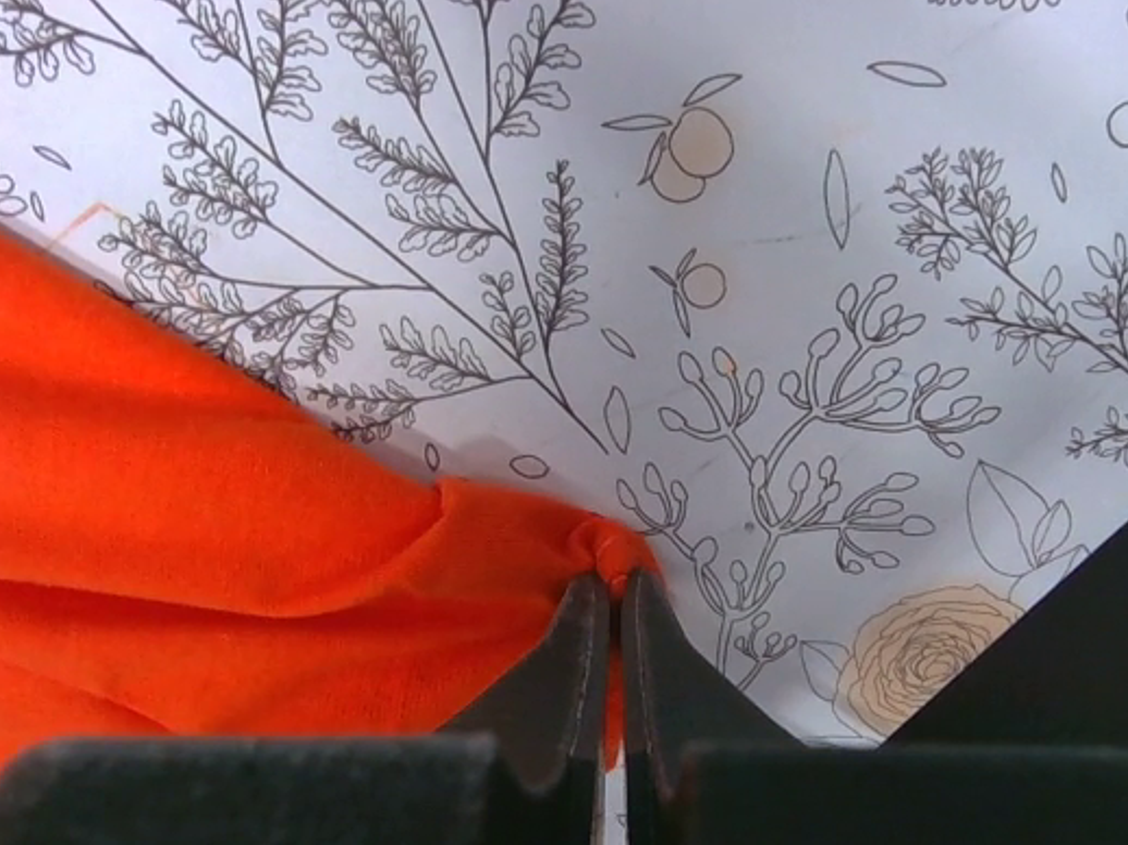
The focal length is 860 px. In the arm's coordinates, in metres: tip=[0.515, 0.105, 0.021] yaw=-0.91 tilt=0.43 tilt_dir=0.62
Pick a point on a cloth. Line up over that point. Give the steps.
Cloth: at (258, 541)
Going straight down, the gripper lands at: (619, 576)
Error right in the image ≈ -0.059 m
Error up in the image ≈ 0.013 m
Image right, in the arm's axes = (cos(yaw), sin(yaw)) = (cos(-0.91), sin(-0.91)) = (0.614, -0.790)
Image up, in the arm's axes = (-sin(yaw), cos(yaw)) = (0.790, 0.614)
Move = error right × image right + error up × image up = -0.059 × (0.614, -0.790) + 0.013 × (0.790, 0.614) = (-0.026, 0.055) m
New position = tip + move = (0.515, 0.105) + (-0.026, 0.055) = (0.489, 0.160) m
Distance to move = √((-0.026)² + 0.055²) = 0.061 m
Lined up already (within 0.02 m)? 0.061 ≥ 0.02, so no
